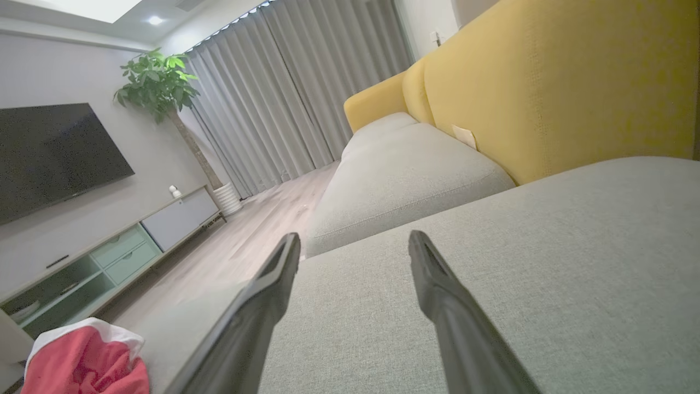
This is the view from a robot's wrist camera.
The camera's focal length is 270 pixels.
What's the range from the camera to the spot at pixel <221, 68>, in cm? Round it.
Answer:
approximately 349 cm
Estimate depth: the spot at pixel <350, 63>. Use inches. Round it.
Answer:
approximately 134 in
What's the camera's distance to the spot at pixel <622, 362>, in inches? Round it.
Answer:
approximately 7 in
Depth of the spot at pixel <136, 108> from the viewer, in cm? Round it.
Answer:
approximately 290 cm
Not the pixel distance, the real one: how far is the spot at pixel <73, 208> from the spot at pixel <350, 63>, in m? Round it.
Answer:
approximately 3.21 m
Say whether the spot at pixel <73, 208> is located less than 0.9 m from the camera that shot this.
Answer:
nope
